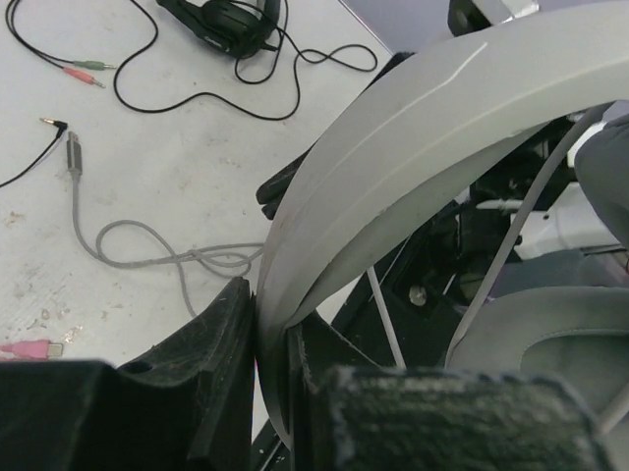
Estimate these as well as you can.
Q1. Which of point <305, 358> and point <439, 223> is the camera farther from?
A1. point <439, 223>

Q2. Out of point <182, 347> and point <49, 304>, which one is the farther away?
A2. point <49, 304>

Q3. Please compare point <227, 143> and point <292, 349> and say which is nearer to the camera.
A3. point <292, 349>

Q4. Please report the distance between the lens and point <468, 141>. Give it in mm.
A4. 83 mm

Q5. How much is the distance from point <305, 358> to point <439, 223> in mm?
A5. 581 mm

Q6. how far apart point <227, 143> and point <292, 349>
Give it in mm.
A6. 497 mm

